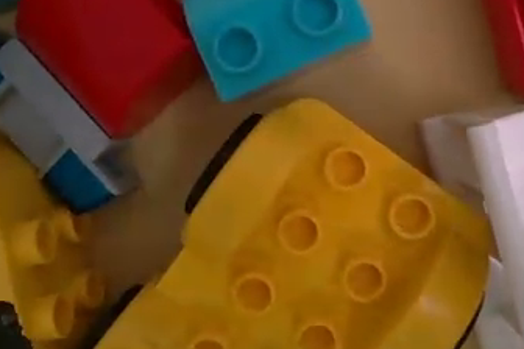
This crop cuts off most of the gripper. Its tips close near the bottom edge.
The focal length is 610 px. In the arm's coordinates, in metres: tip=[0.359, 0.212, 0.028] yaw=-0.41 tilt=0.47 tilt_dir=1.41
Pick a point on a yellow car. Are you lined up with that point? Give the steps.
Yellow car: at (290, 285)
Where the gripper would land: (338, 286)
Error right in the image ≈ -0.009 m
Error up in the image ≈ -0.001 m
Image right, in the arm's axes = (cos(yaw), sin(yaw)) = (cos(-0.41), sin(-0.41)) = (0.917, -0.399)
Image up, in the arm's axes = (-sin(yaw), cos(yaw)) = (0.399, 0.917)
Move = error right × image right + error up × image up = -0.009 × (0.917, -0.399) + (-0.001) × (0.399, 0.917) = (-0.009, 0.003) m
Target = tip + move = (0.359, 0.212) + (-0.009, 0.003) = (0.350, 0.215) m
Length of the move = √((-0.009)² + 0.003²) = 0.009 m
Lined up (within 0.02 m)? 0.009 < 0.02, so yes
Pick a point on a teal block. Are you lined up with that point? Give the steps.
Teal block: at (276, 10)
Where the gripper would land: (338, 286)
Error right in the image ≈ -0.011 m
Error up in the image ≈ 0.055 m
Image right, in the arm's axes = (cos(yaw), sin(yaw)) = (cos(-0.41), sin(-0.41)) = (0.917, -0.399)
Image up, in the arm's axes = (-sin(yaw), cos(yaw)) = (0.399, 0.917)
Move = error right × image right + error up × image up = -0.011 × (0.917, -0.399) + 0.055 × (0.399, 0.917) = (0.012, 0.055) m
Target = tip + move = (0.359, 0.212) + (0.012, 0.055) = (0.371, 0.267) m
Length of the move = √(0.012² + 0.055²) = 0.056 m
Lined up (within 0.02 m)? 0.056 ≥ 0.02, so no
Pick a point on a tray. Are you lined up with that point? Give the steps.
Tray: at (406, 5)
Where the gripper would land: (338, 286)
Error right in the image ≈ 0.015 m
Error up in the image ≈ 0.061 m
Image right, in the arm's axes = (cos(yaw), sin(yaw)) = (cos(-0.41), sin(-0.41)) = (0.917, -0.399)
Image up, in the arm's axes = (-sin(yaw), cos(yaw)) = (0.399, 0.917)
Move = error right × image right + error up × image up = 0.015 × (0.917, -0.399) + 0.061 × (0.399, 0.917) = (0.038, 0.050) m
Target = tip + move = (0.359, 0.212) + (0.038, 0.050) = (0.397, 0.262) m
Length of the move = √(0.038² + 0.050²) = 0.063 m
Lined up (within 0.02 m)? 0.063 ≥ 0.02, so no
